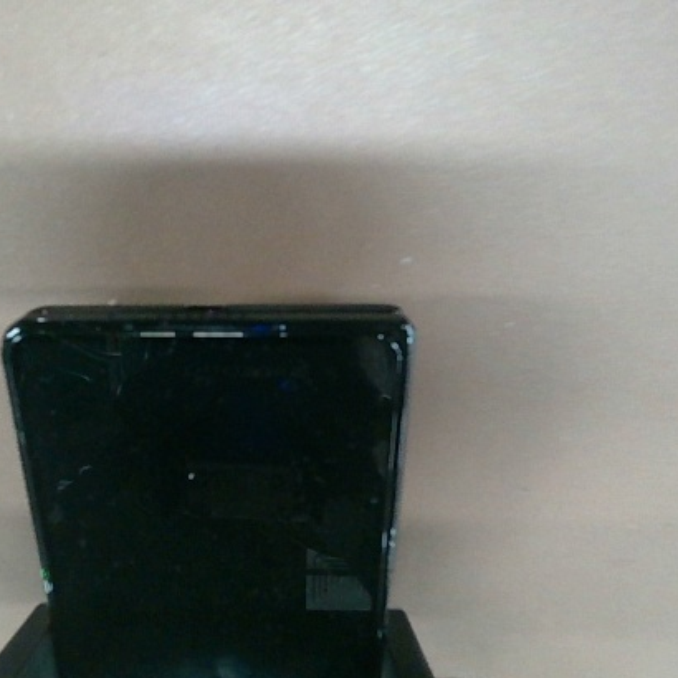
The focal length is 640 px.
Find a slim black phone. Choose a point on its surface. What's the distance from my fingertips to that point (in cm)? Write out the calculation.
Where the fingertips would meet: pixel (226, 632), depth: about 16.4 cm
Slim black phone: pixel (210, 447), depth: about 12.0 cm
Forward = object depth - fingertip depth = 12.0 - 16.4 = -4.4 cm
Right of the fingertips: about 0.0 cm
Down from the fingertips: about -5.1 cm
Distance = sqrt(forward^2 + right^2 + down^2) = sqrt((-4.4)^2 + 0.0^2 + (-5.1)^2) = 6.7 cm
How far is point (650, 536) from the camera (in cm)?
16.3
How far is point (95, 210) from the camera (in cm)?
13.9
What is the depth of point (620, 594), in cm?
17.0
